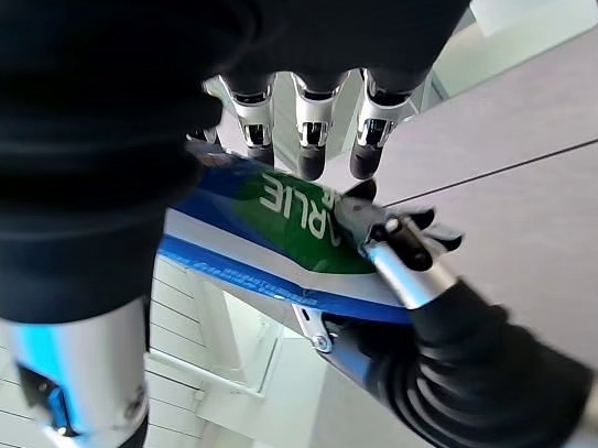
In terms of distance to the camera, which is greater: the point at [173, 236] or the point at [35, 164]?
The point at [173, 236].

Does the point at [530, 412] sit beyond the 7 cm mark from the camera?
Yes.

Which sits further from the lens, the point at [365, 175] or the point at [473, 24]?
The point at [473, 24].

